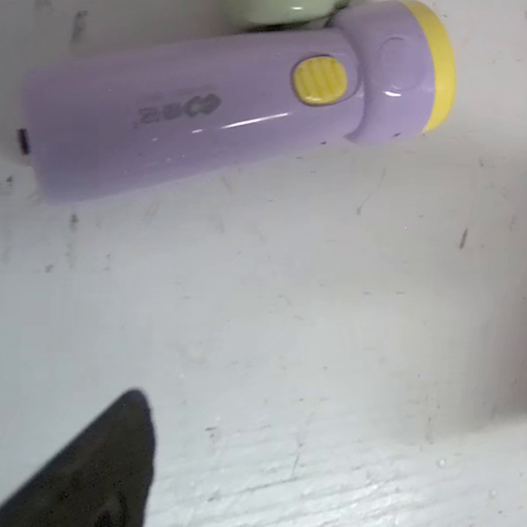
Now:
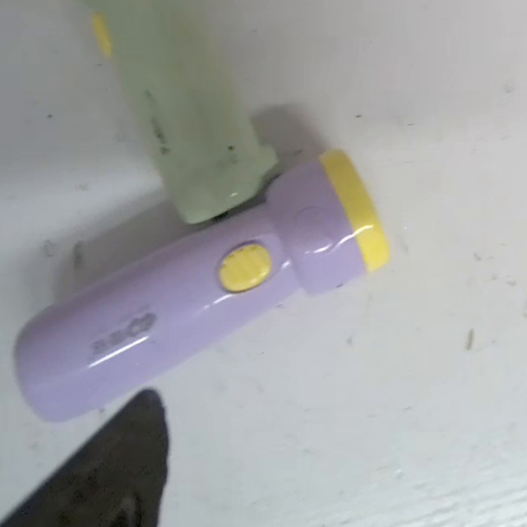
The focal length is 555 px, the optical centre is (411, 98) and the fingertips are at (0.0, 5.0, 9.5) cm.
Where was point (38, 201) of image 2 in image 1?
out of view
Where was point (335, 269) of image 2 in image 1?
[401, 116]
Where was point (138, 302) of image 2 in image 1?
[202, 79]
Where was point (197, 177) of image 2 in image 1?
out of view
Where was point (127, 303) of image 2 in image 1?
[189, 77]
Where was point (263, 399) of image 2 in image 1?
[262, 251]
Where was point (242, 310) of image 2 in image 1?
[297, 131]
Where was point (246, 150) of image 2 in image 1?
out of view
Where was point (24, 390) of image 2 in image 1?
[32, 145]
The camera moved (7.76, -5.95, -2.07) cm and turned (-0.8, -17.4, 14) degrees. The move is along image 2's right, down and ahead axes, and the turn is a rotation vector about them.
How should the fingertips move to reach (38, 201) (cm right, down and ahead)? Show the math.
Same point in image 1: out of view, so can't triangulate
Depth by eye ≈ 20.9 cm
Right of the camera ≈ -14.1 cm
Down from the camera ≈ 3.6 cm
From the fingertips = (right, down, depth) − fingertips = (-14.1, 3.6, 20.9) − (0.0, 5.0, 9.5) = (-14.1, -1.4, 11.4) cm
Between the fingers? no
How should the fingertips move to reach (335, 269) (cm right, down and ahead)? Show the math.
Same point in image 1: (401, 116)
Lens distortion: small
Without the rotation = (401, 116) rotated by (0.8, 17.4, -14) degrees = (576, 90)
Shift in x = 576 − 335 = 241 px
Pixels from centre = 576 − 411 = 165 px
Depth = (focal length × move right − pixels from centre × move ahead) / shift = (555 × 7.76 − 165 × (-2.07)) / 241 = (4306.8 − (-341.55)) / 241 = 4648.35 / 241 = 19.3 cm
Right of the camera ≈ -2.6 cm
Down from the camera ≈ 5.6 cm
From the fingertips = (right, down, depth) − fingertips = (-2.6, 5.6, 19.3) − (0.0, 5.0, 9.5) = (-2.6, 0.6, 9.8) cm
Between the fingers? no
